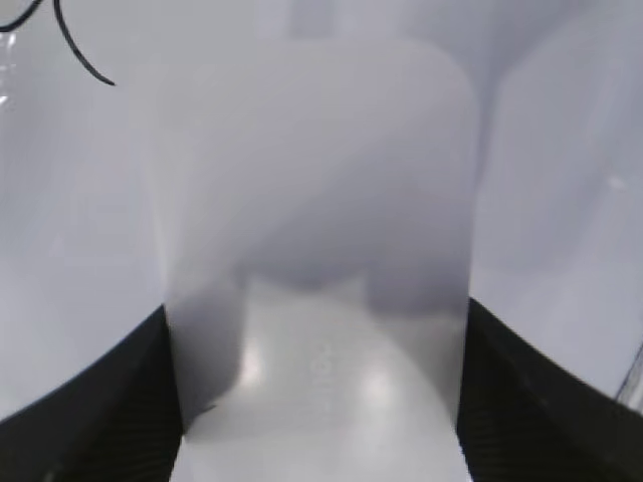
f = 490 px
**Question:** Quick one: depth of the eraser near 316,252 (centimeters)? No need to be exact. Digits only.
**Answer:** 10

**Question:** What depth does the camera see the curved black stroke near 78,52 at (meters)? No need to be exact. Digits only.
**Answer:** 0.18

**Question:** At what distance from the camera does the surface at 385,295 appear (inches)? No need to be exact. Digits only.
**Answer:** 4

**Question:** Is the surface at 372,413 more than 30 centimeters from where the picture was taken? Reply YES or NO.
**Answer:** NO

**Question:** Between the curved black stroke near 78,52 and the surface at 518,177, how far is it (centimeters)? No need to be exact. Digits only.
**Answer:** 17

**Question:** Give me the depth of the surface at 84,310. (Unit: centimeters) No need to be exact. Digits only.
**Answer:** 22

